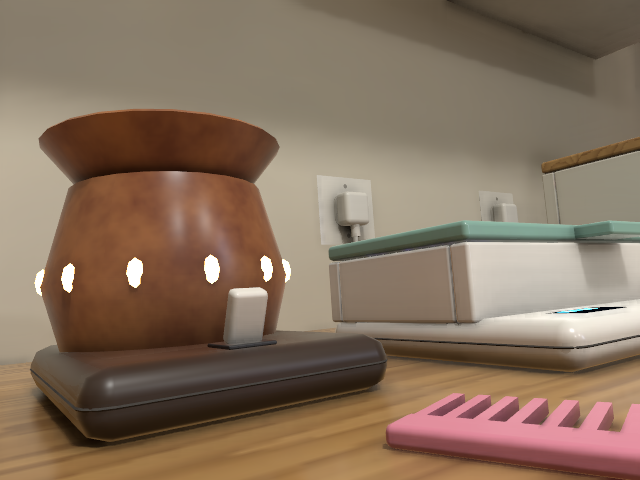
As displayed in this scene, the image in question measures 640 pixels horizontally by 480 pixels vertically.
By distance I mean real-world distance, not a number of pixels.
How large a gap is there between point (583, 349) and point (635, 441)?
0.373 ft

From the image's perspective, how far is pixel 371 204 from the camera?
0.65 m

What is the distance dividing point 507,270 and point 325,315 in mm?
349

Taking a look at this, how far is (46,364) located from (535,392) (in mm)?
196

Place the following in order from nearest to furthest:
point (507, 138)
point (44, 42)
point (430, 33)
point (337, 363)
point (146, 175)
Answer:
point (337, 363) → point (146, 175) → point (44, 42) → point (430, 33) → point (507, 138)

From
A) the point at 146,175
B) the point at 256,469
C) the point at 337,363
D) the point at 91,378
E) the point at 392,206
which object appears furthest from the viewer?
the point at 392,206

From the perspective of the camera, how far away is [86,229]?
8.21 inches

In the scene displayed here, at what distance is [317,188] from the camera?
1.998 ft

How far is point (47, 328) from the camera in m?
0.43

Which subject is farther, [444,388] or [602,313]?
[602,313]

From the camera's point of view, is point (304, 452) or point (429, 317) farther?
point (429, 317)

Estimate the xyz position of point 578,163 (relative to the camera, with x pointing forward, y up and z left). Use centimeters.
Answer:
(50.7, 7.6, -25.8)

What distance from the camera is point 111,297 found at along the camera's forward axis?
0.20 m

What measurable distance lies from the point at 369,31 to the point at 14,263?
517 mm

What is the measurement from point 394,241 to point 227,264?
114 mm

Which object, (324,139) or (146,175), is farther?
(324,139)

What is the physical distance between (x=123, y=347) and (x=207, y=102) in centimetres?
39.2

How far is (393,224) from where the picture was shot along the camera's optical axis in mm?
671

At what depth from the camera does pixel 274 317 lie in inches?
9.52

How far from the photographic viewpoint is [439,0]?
30.92 inches

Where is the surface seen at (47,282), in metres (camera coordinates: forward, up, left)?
(0.213, -0.018, 0.114)

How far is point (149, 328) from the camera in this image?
20.0 cm

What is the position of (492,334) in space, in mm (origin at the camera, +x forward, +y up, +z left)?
(234, -44, -80)
